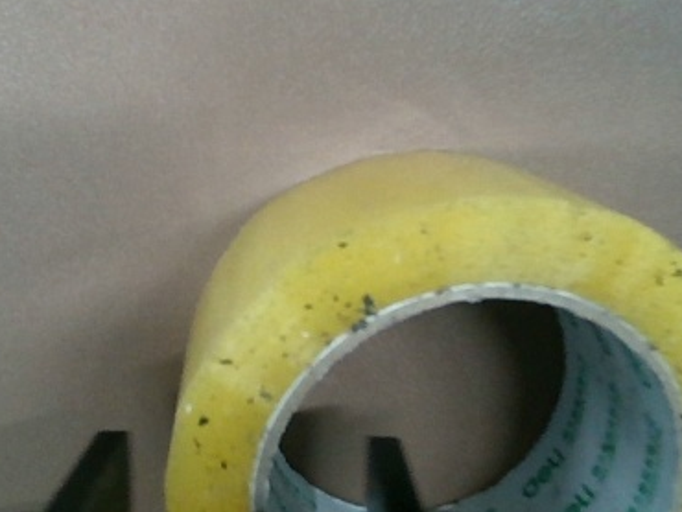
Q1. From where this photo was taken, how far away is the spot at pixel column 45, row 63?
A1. around 13.8 cm

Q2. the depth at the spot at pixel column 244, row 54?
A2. around 14.4 cm

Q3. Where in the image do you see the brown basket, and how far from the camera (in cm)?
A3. no brown basket visible

